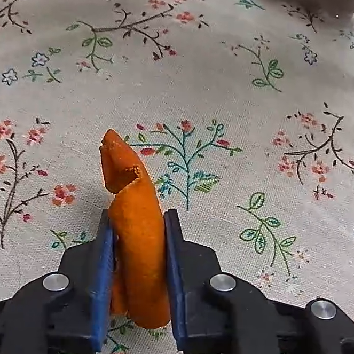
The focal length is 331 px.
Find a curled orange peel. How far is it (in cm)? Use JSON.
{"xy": [136, 217], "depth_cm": 10.3}
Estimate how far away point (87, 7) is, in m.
0.179
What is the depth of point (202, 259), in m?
0.091
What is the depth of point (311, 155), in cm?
15.2
